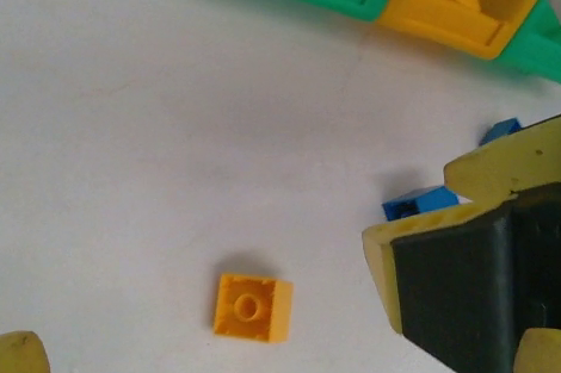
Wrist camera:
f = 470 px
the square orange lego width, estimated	1.5 in
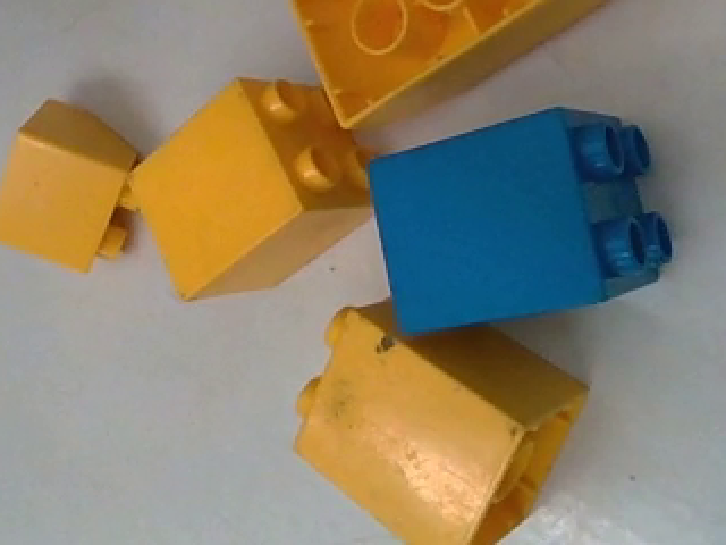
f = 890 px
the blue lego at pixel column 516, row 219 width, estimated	1.2 in
